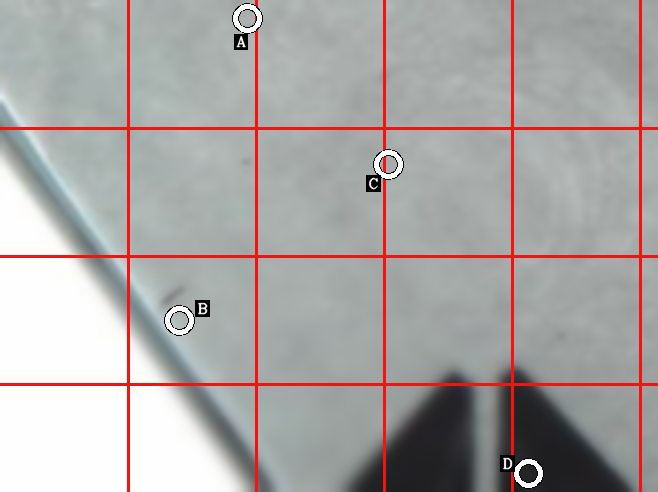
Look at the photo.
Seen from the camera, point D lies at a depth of 98mm.
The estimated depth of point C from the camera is 335mm.
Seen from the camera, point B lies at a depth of 348mm.
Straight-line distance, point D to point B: 257mm.
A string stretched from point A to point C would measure 73mm.
